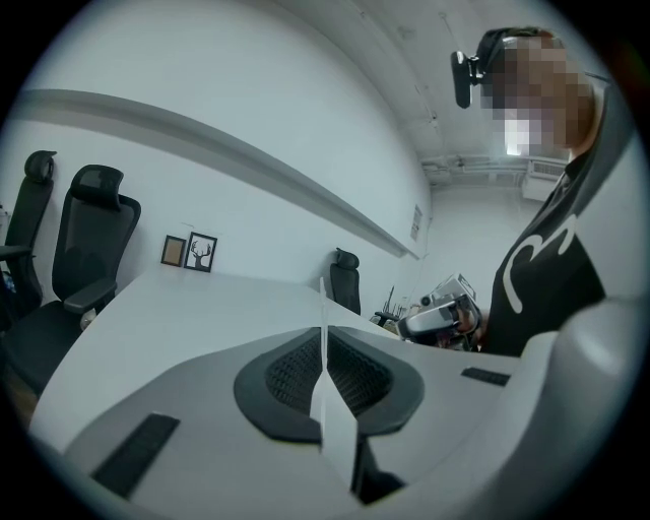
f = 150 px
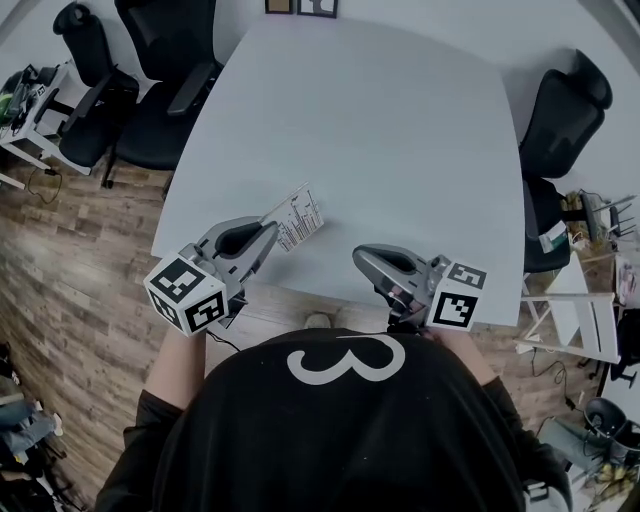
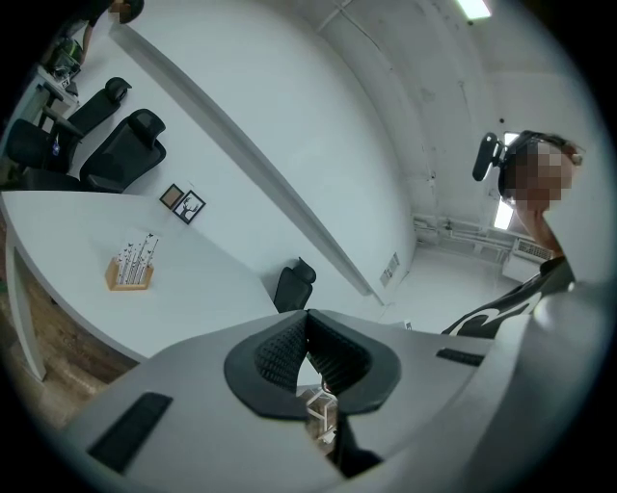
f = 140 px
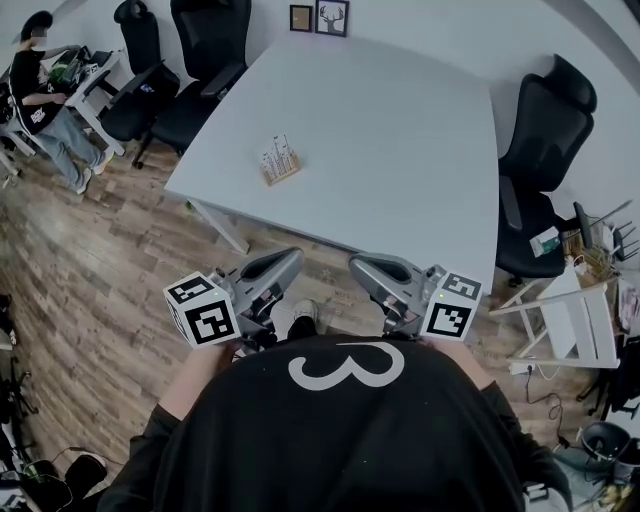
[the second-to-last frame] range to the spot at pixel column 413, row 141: 1.30 meters
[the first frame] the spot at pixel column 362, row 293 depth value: 1.64 meters
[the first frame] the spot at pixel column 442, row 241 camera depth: 2.32 meters
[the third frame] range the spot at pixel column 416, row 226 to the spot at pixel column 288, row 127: 2.69 meters
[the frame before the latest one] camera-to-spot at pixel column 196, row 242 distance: 0.71 meters
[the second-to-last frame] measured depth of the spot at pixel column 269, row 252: 1.18 meters
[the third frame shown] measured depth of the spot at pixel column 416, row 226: 2.35 meters
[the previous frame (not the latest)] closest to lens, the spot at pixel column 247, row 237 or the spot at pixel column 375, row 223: the spot at pixel column 247, row 237
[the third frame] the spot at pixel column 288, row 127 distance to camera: 0.88 meters
